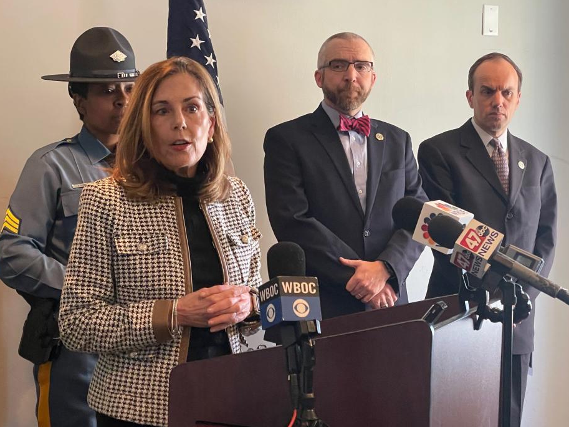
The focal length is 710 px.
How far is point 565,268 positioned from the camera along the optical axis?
12.5ft

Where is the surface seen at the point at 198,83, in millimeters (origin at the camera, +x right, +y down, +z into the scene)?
(-208, -315, 1715)

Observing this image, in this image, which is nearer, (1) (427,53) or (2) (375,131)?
(2) (375,131)

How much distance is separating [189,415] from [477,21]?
9.59 ft

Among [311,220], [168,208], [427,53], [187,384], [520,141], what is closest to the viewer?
[187,384]

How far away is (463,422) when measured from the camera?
1308 mm

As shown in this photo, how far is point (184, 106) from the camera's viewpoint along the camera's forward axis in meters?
1.69

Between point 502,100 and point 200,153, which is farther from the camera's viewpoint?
point 502,100

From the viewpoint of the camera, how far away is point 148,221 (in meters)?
1.61

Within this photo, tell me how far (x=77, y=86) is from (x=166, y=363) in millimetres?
1235

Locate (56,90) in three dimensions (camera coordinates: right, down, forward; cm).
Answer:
(-92, -50, 287)

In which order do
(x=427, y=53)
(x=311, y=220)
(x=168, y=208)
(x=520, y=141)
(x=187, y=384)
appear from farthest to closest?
1. (x=427, y=53)
2. (x=520, y=141)
3. (x=311, y=220)
4. (x=168, y=208)
5. (x=187, y=384)

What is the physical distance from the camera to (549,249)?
291 cm

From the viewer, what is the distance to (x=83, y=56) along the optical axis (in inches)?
96.2

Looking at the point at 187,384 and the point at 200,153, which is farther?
the point at 200,153

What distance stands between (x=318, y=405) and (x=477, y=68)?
212 centimetres

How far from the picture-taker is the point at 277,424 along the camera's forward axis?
4.19 feet

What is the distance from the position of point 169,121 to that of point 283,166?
1.06 m

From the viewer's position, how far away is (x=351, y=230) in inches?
104

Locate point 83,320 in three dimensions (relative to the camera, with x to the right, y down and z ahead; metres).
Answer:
(-0.43, 0.23, 1.51)

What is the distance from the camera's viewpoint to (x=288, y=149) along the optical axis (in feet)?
8.89

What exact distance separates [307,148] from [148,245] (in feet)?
4.04

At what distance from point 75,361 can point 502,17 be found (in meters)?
2.76
